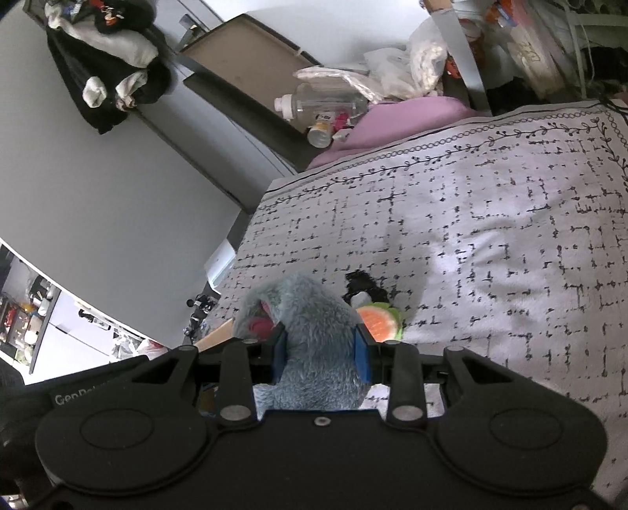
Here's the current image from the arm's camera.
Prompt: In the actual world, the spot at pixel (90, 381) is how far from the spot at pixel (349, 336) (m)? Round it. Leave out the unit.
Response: 0.11

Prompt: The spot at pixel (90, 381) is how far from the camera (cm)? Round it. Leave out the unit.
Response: 7

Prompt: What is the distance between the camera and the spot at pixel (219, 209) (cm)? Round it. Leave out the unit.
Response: 161

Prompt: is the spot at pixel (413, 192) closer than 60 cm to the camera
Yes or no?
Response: yes

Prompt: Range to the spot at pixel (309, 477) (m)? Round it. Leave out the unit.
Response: 0.04

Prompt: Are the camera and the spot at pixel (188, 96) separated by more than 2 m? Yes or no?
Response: no

